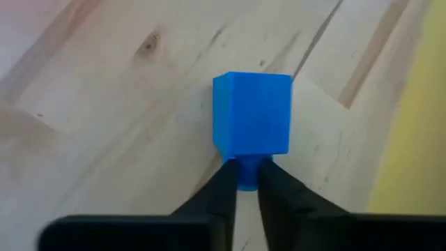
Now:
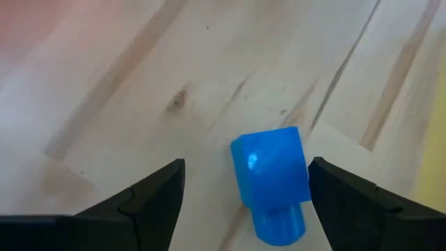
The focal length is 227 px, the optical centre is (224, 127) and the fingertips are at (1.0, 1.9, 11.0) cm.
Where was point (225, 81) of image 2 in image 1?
[201, 26]
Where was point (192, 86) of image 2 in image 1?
[165, 30]
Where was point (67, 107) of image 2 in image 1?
[19, 43]
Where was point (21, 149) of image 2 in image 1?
out of view
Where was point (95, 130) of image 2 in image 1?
[53, 71]
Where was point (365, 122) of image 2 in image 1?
[345, 79]
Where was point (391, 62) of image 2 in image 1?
[378, 19]
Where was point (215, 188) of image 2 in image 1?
[189, 136]
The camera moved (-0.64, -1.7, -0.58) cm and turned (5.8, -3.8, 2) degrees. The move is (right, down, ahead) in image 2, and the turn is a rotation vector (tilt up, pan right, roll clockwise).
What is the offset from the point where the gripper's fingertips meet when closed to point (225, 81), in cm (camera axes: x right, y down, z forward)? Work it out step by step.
In image 1: (201, 26)
Lens distortion: small
With the camera's turn undone = (201, 26) rotated by (-5.8, 3.8, -2) degrees = (214, 53)
Disparity in y = 53 - 81 = -28 px
Pixels from centre = 53 - 127 = -74 px
Depth = (focal length * move down - pixels from centre * move ahead) / disparity = (227 * (-1.7) - (-74) * (-0.58)) / (-28) = (-385.9 - 42.92) / (-28) = -428.82 / (-28) = 15.3 cm
Right of the camera = (x - centre x) * depth / focal length = (225 - 224) * 15.3 / 227 = 0.1 cm
Down from the camera = (y - centre y) * depth / focal length = (81 - 127) * 15.3 / 227 = -3.1 cm
From the fingertips = (right, down, depth) - fingertips = (0.1, -3.1, 15.3) - (1.0, 1.9, 11.0) = (-0.9, -5.0, 4.3) cm
Between the fingers? no
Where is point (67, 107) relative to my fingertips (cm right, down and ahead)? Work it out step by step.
In image 1: (19, 43)
Lens distortion: small
With the camera's turn undone = (19, 43) rotated by (-5.8, 3.8, -2) degrees = (48, 78)
Disparity in y = 78 - 107 = -29 px
Pixels from centre = 78 - 127 = -49 px
Depth = (focal length * move down - pixels from centre * move ahead) / disparity = (227 * (-1.7) - (-49) * (-0.58)) / (-29) = (-385.9 - 28.42) / (-29) = -414.32 / (-29) = 14.3 cm
Right of the camera: about -10.1 cm
Down from the camera: about -1.3 cm
From the fingertips = (right, down, depth) - fingertips = (-10.1, -1.3, 14.3) - (1.0, 1.9, 11.0) = (-11.1, -3.2, 3.3) cm
Between the fingers? no
